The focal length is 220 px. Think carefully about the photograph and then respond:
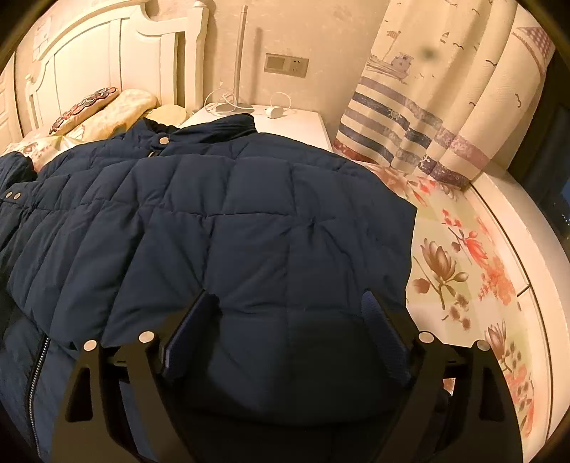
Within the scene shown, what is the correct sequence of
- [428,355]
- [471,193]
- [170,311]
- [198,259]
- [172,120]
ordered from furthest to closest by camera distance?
[172,120] > [471,193] > [198,259] > [170,311] > [428,355]

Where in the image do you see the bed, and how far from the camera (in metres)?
(463,256), 0.202 metres

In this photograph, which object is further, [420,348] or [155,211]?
[155,211]

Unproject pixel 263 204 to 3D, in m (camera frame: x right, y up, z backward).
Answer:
(-0.017, 0.022, -0.158)

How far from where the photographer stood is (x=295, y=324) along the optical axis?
0.108m

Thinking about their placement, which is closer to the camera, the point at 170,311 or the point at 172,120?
the point at 170,311

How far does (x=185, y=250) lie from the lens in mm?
125

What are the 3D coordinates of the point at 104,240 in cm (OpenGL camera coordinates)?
(-12.4, -0.4, -11.1)

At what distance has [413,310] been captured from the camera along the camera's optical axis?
0.151m

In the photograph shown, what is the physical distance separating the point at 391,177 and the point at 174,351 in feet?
1.024

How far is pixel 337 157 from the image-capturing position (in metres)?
0.231

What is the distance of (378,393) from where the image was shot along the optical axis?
0.274 feet

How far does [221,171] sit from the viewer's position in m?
0.169

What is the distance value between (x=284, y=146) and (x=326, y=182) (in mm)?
80

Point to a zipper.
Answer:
(37, 370)

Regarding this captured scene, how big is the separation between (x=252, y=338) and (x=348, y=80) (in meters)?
0.998

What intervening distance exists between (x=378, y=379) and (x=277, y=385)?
5.2 centimetres

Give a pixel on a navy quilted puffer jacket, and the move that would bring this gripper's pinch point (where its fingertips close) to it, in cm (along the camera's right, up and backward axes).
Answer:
(228,221), offset (-4.0, 4.6, -1.5)

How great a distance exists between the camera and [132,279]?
0.344 feet

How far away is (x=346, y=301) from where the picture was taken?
0.117m
